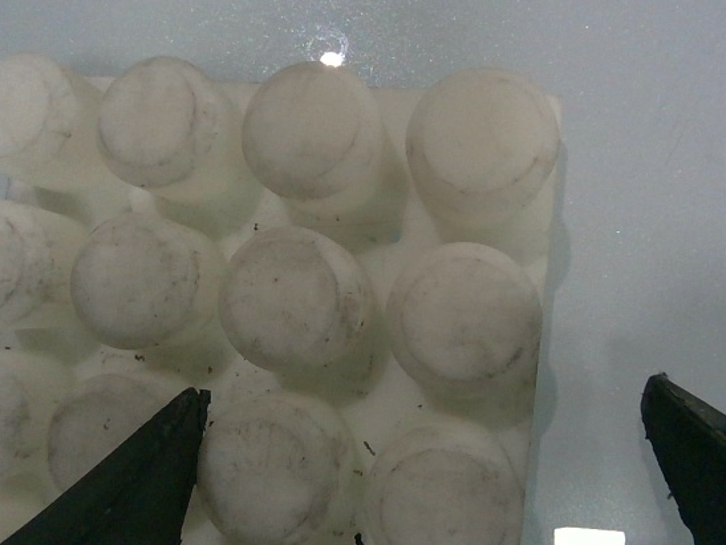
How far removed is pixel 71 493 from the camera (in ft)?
0.232

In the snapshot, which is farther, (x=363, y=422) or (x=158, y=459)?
(x=363, y=422)

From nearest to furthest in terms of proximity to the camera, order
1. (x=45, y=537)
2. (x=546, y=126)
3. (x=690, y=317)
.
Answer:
(x=45, y=537) → (x=546, y=126) → (x=690, y=317)

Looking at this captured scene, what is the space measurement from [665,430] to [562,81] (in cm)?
7.8

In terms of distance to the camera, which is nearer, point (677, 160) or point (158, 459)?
point (158, 459)

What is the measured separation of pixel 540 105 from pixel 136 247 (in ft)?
0.261

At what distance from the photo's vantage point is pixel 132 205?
0.121 metres

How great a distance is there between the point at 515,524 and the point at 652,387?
3.7 cm

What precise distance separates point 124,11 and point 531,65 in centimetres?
10.9

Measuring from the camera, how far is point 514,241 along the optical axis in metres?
0.110

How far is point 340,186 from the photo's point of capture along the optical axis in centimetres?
9.8

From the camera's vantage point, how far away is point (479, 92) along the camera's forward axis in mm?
94

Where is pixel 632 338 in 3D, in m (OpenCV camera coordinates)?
(0.058, 0.014, 0.115)

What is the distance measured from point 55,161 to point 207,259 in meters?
0.040

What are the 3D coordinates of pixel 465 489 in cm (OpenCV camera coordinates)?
(1.7, 3.5, 8.6)

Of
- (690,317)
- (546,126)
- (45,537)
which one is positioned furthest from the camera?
(690,317)

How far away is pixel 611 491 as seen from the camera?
0.367 ft

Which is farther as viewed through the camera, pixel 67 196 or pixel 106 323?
pixel 67 196

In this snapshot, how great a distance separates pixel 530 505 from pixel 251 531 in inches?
2.38

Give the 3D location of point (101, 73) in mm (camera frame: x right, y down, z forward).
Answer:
(-71, -54, 142)

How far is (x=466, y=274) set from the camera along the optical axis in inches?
3.60

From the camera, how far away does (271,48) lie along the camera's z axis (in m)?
0.136

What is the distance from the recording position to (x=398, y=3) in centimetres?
13.1
